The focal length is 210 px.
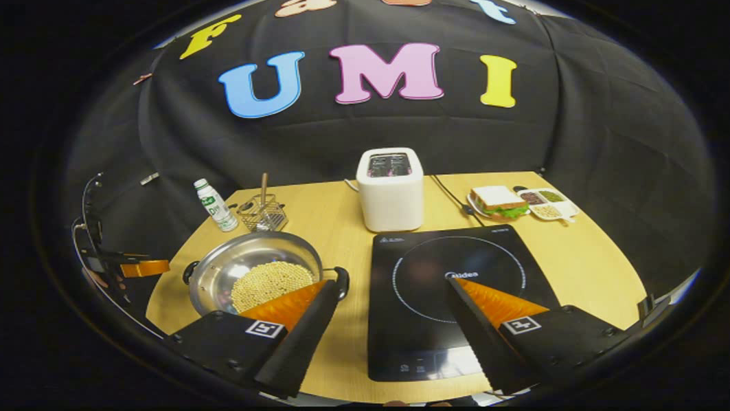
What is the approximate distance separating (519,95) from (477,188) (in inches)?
23.56

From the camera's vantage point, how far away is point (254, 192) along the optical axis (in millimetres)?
786

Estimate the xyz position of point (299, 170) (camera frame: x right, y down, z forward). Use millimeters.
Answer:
(-287, -171, 864)

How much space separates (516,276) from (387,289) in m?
0.206

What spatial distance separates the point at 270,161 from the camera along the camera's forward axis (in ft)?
2.733

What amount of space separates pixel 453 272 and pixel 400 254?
0.315 ft

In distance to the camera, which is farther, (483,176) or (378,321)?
(483,176)

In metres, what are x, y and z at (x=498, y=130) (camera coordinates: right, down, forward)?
(0.540, -0.364, 0.674)

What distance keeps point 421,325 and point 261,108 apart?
918mm

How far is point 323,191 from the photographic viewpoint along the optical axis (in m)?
0.734

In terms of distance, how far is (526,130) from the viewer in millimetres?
649

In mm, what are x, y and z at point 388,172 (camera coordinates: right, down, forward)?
(44, -72, 399)

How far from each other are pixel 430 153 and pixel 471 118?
0.242 metres

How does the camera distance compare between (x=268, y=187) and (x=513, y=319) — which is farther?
(x=268, y=187)

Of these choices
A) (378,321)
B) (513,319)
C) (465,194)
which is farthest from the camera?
(465,194)

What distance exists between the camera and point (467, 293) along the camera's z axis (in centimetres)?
10.6

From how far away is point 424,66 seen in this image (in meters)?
0.546

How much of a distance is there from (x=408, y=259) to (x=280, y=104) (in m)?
0.775

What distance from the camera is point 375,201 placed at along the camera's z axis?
0.395 m

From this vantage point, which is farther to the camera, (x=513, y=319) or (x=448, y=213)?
(x=448, y=213)

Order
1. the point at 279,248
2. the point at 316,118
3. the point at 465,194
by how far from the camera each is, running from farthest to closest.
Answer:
1. the point at 316,118
2. the point at 465,194
3. the point at 279,248

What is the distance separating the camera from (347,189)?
720 mm

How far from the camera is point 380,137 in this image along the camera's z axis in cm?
74.3
